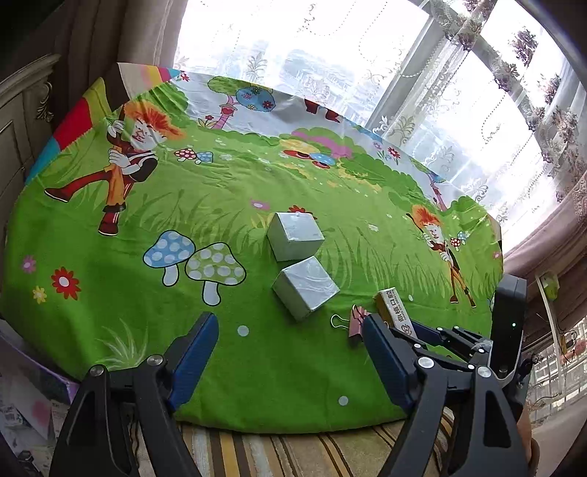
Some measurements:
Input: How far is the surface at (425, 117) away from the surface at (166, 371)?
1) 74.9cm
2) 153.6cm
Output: 1
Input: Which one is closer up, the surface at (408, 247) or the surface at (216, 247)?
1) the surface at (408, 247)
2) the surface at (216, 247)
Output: 2
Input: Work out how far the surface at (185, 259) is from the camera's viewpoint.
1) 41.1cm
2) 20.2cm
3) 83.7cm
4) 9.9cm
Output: 2
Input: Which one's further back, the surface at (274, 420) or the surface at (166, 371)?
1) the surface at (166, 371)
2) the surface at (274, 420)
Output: 2
